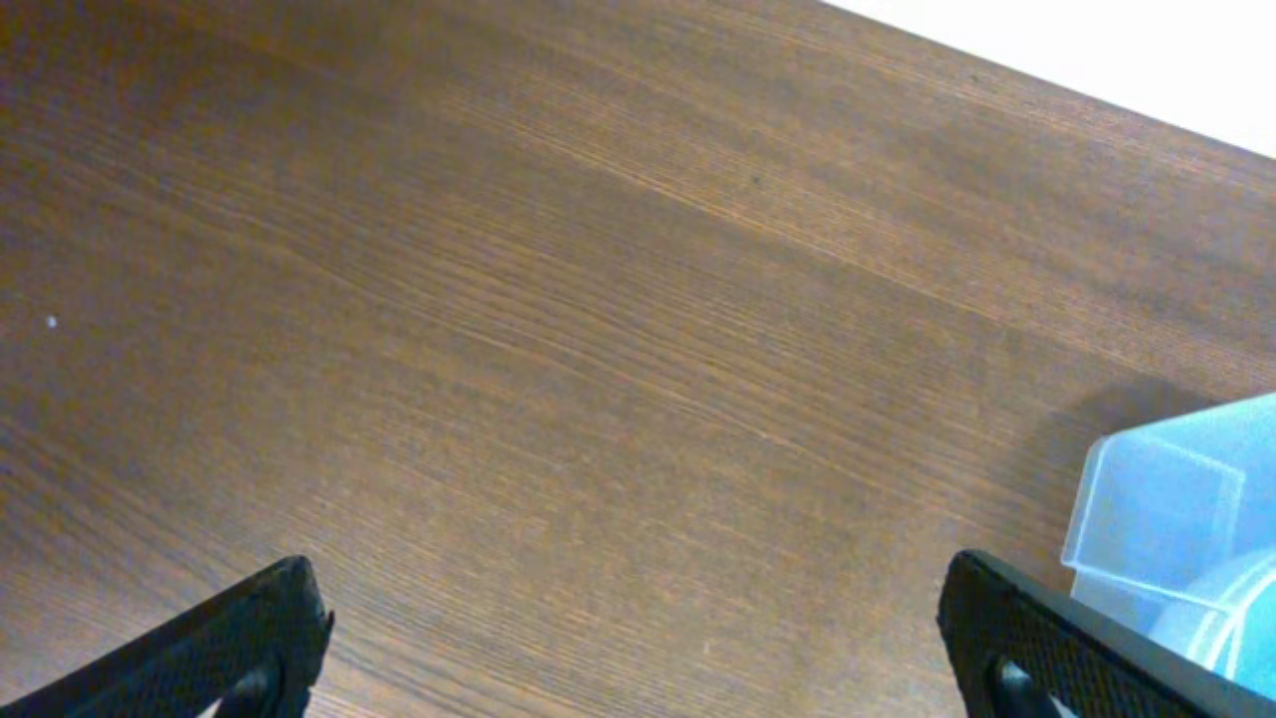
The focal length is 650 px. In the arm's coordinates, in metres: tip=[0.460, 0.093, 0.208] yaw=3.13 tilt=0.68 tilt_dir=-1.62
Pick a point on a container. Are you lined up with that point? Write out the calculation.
Container: at (1171, 531)
Where the gripper would land if lowered vertically: (626, 535)
Offset right in the picture ~ 0.260 m
Offset up in the picture ~ 0.002 m
Picture right, in the arm's axes = (cos(yaw), sin(yaw)) = (cos(3.13), sin(3.13)) = (-1.000, 0.012)
Picture up, in the arm's axes = (-sin(yaw), cos(yaw)) = (-0.012, -1.000)
Move = offset right * picture right + offset up * picture up = 0.260 * (-1.000, 0.012) + 0.002 * (-0.012, -1.000) = (-0.260, 0.001) m
Target = tip + move = (0.460, 0.093) + (-0.260, 0.001) = (0.200, 0.094) m
Length of the move = sqrt((-0.260)**2 + 0.001**2) = 0.260 m
Lined up (within 0.02 m)? 0.260 >= 0.02, so no
